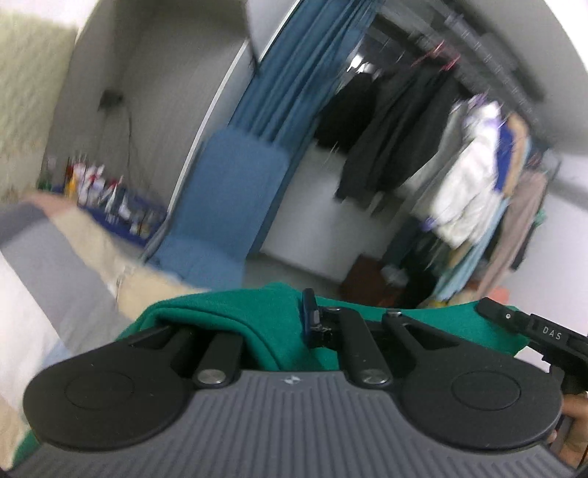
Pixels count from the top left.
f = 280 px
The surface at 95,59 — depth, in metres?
0.64
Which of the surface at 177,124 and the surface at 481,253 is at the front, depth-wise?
surface at 177,124
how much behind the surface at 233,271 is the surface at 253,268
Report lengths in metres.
0.94
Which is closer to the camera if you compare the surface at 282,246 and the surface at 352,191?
surface at 352,191
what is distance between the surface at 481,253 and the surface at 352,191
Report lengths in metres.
1.03
